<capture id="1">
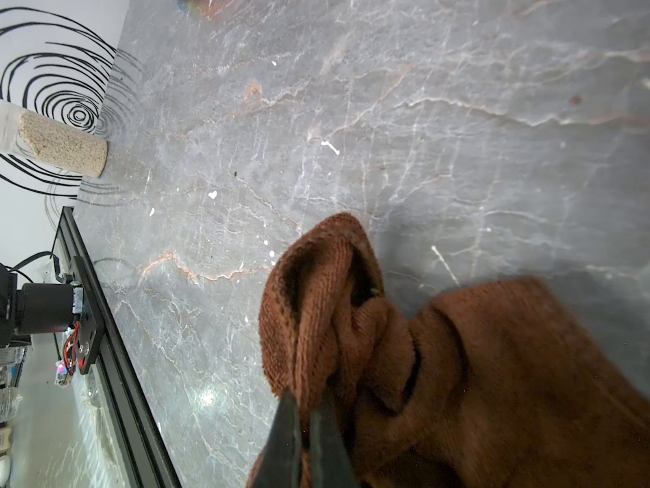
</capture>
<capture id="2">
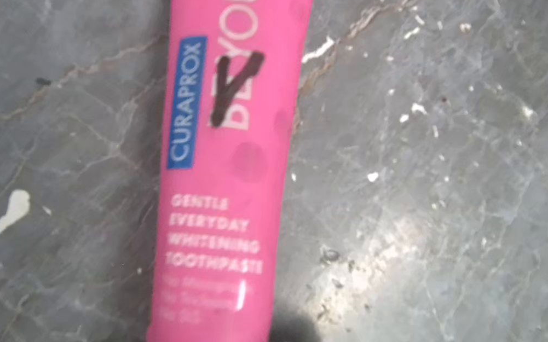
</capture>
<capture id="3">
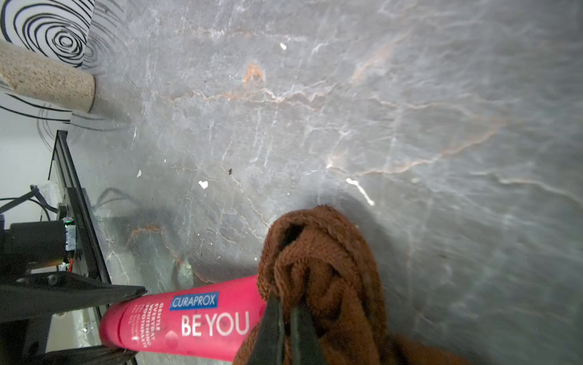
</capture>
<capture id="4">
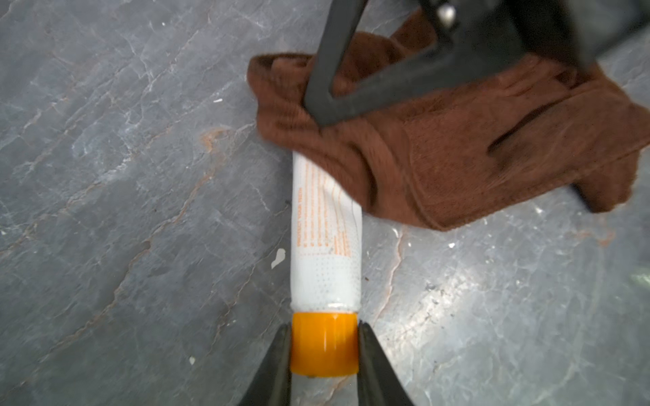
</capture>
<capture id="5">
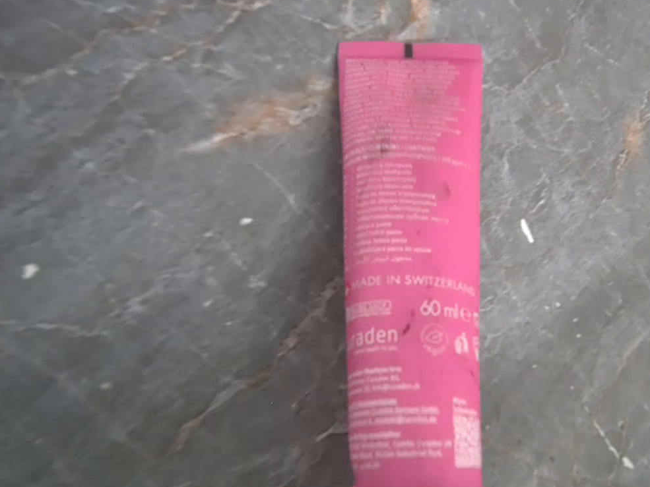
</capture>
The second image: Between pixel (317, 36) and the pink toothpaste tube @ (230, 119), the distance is 5.5 cm.
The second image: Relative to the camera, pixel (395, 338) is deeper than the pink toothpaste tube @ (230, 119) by 3.7 cm.
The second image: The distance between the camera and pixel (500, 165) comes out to 13.4 cm.
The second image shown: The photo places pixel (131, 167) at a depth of 10.1 cm.
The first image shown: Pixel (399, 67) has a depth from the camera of 13.9 cm.
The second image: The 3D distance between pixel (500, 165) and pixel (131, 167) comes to 12.2 cm.
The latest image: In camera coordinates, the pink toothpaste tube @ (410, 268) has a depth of 10.2 cm.
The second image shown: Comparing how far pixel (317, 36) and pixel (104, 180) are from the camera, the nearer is pixel (104, 180).
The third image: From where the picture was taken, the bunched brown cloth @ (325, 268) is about 8.0 cm away.
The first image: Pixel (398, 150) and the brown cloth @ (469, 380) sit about 9.3 cm from each other.
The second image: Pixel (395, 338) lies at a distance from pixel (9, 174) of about 12.0 cm.
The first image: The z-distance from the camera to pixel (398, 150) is 13.4 cm.
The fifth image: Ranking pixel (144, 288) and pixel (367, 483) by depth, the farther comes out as pixel (144, 288).
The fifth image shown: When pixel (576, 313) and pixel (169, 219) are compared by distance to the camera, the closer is pixel (169, 219).
